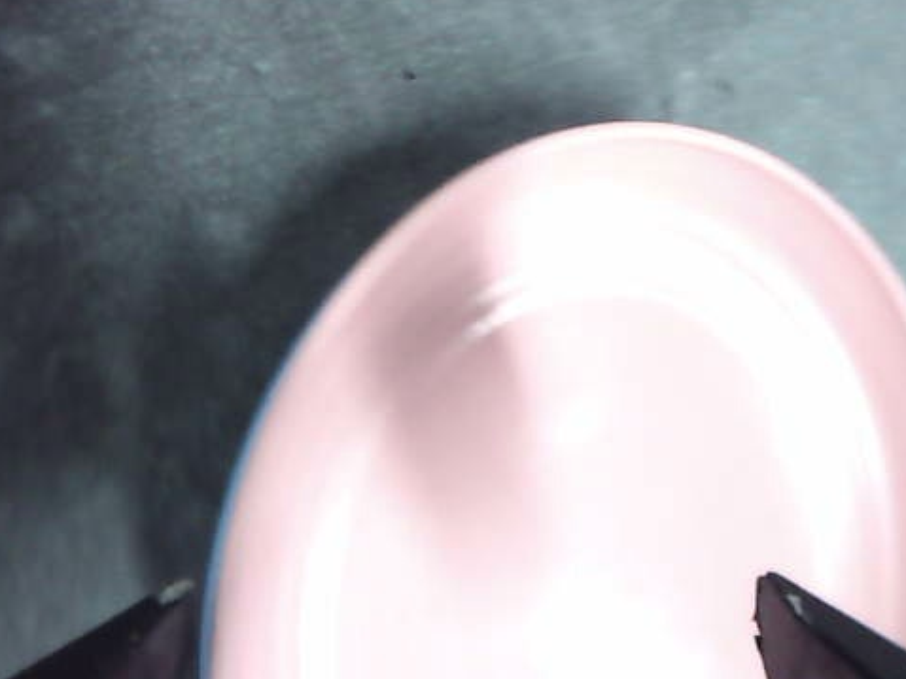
quick check: the pink plate at [613, 492] left or right of the tool tip
Answer: Right
What's the forward offset of the pink plate at [613, 492] from the fingertips along the tool axis?
Answer: 0.077 m
